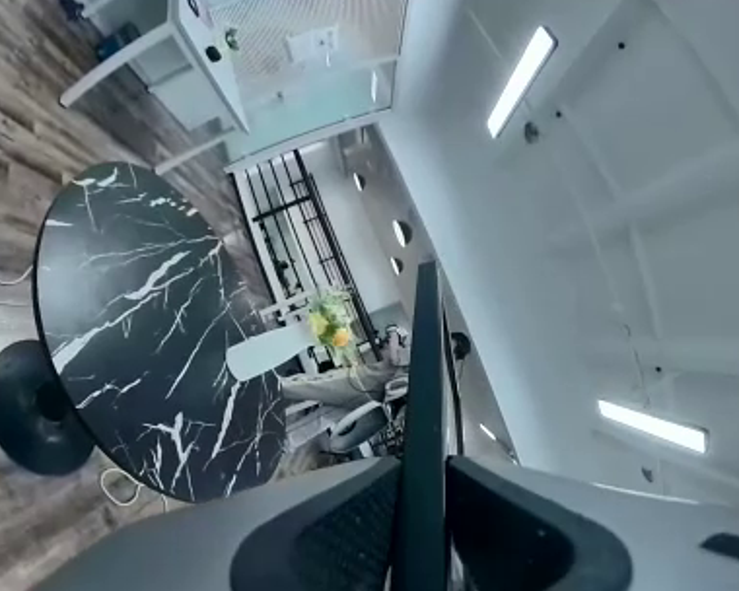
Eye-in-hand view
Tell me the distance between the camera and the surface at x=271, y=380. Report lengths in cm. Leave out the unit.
93
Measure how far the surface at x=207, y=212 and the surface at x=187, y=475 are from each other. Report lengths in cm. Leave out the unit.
289
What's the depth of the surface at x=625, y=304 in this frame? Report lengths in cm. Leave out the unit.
252
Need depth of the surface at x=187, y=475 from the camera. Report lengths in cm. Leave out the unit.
41
